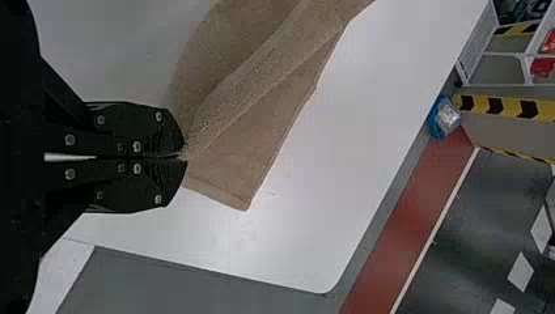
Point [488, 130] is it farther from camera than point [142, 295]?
Yes.
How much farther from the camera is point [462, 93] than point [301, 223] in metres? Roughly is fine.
1.7 metres.
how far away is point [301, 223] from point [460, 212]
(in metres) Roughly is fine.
3.2 metres.
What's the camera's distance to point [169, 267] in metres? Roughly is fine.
1.2 metres.
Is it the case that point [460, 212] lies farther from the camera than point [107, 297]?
Yes.
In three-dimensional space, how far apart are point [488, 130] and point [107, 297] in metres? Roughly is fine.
2.8 metres.
